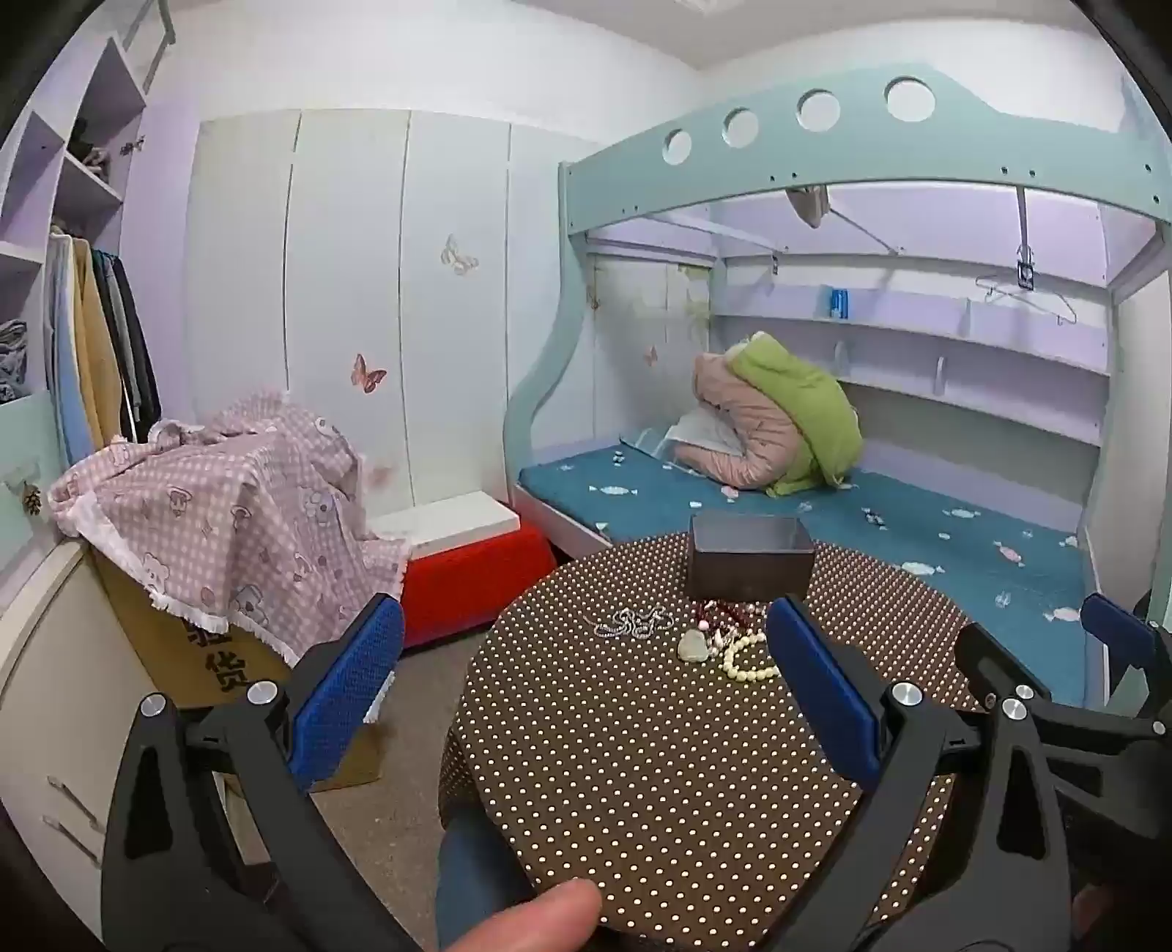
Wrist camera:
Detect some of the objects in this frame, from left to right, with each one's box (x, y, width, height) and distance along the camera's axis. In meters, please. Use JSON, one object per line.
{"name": "white box", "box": [370, 491, 150, 68], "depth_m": 1.378}
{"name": "red storage box", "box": [401, 522, 156, 125], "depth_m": 1.297}
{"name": "pink blanket", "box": [675, 354, 128, 135], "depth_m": 1.433}
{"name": "dark brown box", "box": [686, 512, 129, 90], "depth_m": 0.463}
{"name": "cream bead bracelet", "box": [714, 633, 65, 50], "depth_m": 0.374}
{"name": "blue can", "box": [830, 289, 19, 31], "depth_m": 1.554}

